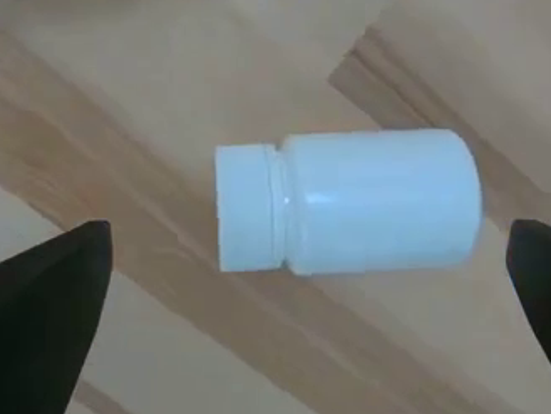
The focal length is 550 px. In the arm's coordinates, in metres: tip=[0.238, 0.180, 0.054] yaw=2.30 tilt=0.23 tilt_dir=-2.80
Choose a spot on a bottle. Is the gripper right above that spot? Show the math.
Bottle: at (349, 201)
Spot straight below the gripper: (291, 200)
Gap right in the picture: about 0.015 m
Gap up in the picture: about -0.001 m
Picture right, in the arm's axes = (cos(yaw), sin(yaw)) = (cos(2.30), sin(2.30)) = (-0.666, 0.746)
Picture up, in the arm's axes = (-sin(yaw), cos(yaw)) = (-0.746, -0.666)
Move = gap right * picture right + gap up * picture up = 0.015 * (-0.666, 0.746) + (-0.001) * (-0.746, -0.666) = (-0.009, 0.012) m
New position = tip + move = (0.238, 0.180) + (-0.009, 0.012) = (0.229, 0.192) m
Length of the move = sqrt((-0.009)^2 + 0.012^2) = 0.015 m
Lined up (within 0.02 m)? 0.015 < 0.02, so yes
